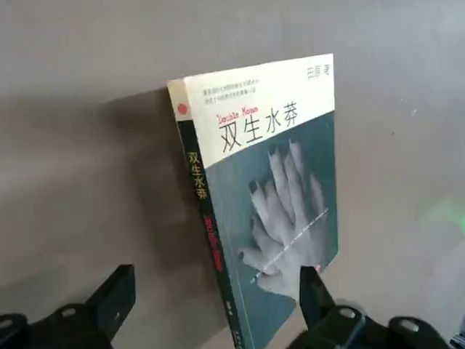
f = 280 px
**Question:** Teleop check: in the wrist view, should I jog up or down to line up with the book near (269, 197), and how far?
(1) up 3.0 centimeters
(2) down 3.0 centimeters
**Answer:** 1

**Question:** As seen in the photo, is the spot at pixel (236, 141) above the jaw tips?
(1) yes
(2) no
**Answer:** 1

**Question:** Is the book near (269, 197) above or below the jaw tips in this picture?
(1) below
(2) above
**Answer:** 2

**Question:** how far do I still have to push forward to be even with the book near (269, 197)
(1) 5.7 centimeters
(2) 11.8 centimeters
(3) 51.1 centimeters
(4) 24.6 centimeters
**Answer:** 1

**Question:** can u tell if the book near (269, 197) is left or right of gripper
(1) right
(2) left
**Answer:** 1

